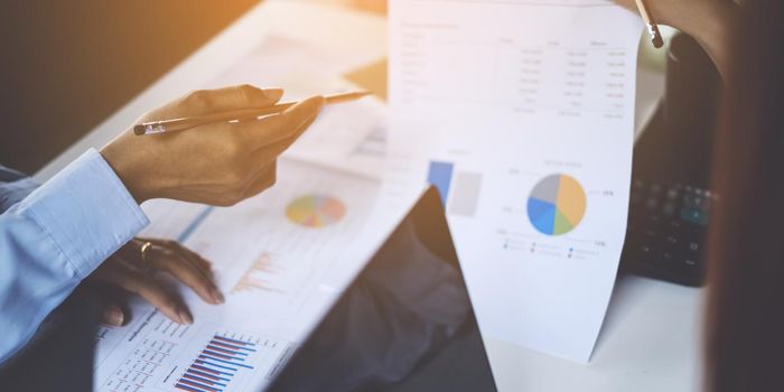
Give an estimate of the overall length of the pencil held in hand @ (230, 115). 17.2 centimeters.
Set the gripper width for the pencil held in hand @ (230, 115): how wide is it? 0.7 centimeters.
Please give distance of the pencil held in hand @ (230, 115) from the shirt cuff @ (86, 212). 12.5 centimeters.
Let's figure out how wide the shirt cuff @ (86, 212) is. 6.8 centimeters.
